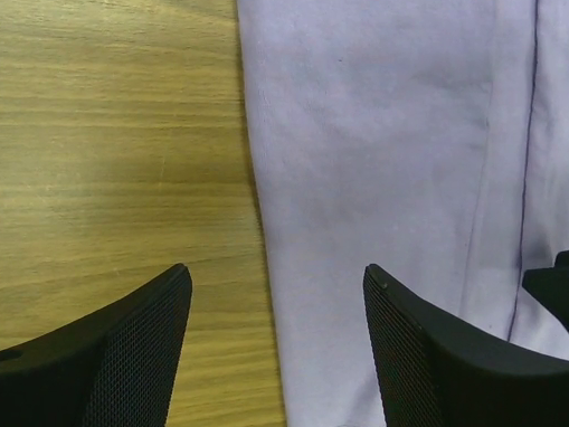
[request] For the spot at pixel column 375, row 191 and the spot at pixel column 117, row 28, which is farther from the camera?
[reply] The spot at pixel column 375, row 191
[request] For the spot at pixel column 87, row 174 and the spot at pixel column 221, row 259, which is farther from the camera?
[reply] The spot at pixel column 221, row 259
[request] For the spot at pixel column 47, row 423 and the spot at pixel column 528, row 69, which is farther from the camera?
[reply] The spot at pixel column 528, row 69
[request] how far away is the spot at pixel column 190, row 152 from the camera in this shot
[reply] 0.185 metres
